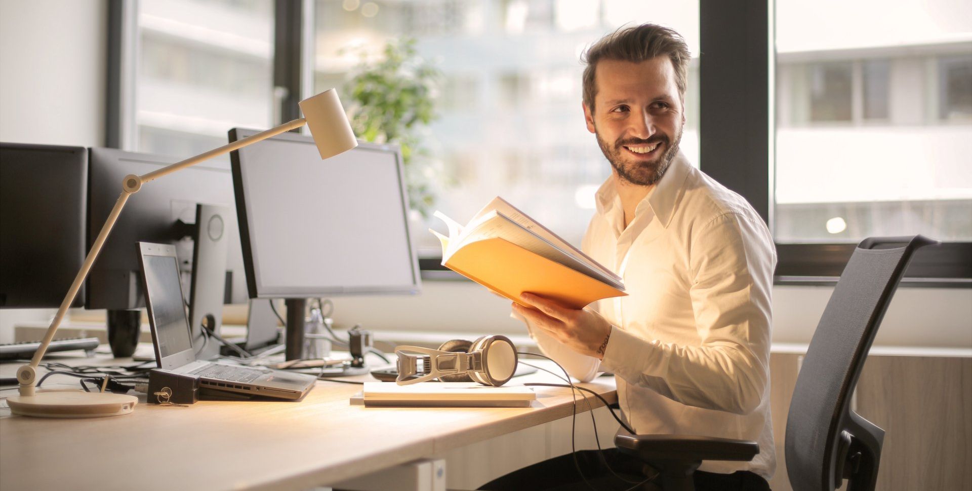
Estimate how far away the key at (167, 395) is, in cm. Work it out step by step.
Opposite edges: (157, 401), (189, 404)
True size ≈ 5.5 cm
Size in the image = √((189 - 157)² + (404 - 401)²) = 32 px
Focal length ≈ 750 px
Depth = focal length × true size / size in the image = 750 × 5.5 / 32 = 128.9 cm
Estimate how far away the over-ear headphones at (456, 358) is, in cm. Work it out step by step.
Opposite edges: (397, 360), (518, 360)
True size ≈ 22.6 cm
Size in the image = 518 - 397 = 121 px
Depth = focal length × true size / size in the image = 750 × 22.6 / 121 = 140.1 cm
